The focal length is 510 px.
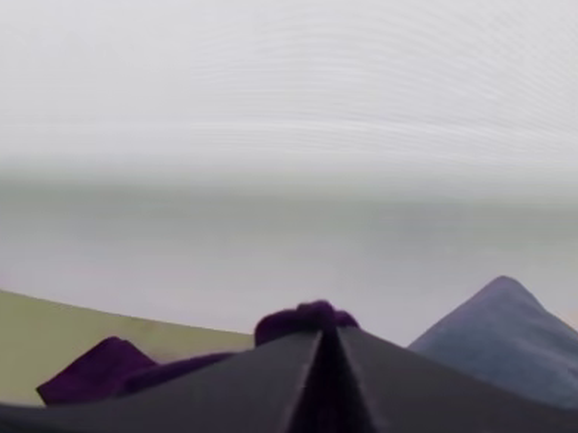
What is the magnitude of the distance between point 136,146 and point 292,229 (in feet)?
0.669

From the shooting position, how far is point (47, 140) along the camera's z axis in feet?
1.920

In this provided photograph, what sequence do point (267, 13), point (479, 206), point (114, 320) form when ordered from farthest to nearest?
point (114, 320)
point (479, 206)
point (267, 13)

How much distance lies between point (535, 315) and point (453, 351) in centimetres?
7.8

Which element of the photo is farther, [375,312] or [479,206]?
[375,312]

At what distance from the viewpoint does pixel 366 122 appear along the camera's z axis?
497 millimetres

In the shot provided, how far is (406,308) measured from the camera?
59.6 centimetres

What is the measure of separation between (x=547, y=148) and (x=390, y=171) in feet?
0.552

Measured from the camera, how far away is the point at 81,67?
1.728 ft

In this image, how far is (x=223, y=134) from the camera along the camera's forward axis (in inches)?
21.04

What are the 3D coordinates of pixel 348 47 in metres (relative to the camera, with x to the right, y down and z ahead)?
(0.055, -0.161, 0.463)

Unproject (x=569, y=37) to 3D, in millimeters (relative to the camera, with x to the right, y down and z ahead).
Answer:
(265, -172, 408)

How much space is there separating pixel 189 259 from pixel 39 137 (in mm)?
251

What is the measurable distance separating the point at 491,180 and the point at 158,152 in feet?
1.203

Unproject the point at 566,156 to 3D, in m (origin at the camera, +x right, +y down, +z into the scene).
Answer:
(0.287, -0.062, 0.467)

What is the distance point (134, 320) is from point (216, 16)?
354 mm

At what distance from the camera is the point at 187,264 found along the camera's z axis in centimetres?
62.9

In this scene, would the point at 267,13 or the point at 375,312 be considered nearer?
the point at 267,13

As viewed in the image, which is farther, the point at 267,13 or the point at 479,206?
the point at 479,206

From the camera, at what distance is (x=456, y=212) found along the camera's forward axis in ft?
1.716

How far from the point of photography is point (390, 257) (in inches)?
22.28

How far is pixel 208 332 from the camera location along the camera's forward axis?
1.817ft

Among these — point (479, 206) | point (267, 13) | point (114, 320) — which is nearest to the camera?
point (267, 13)
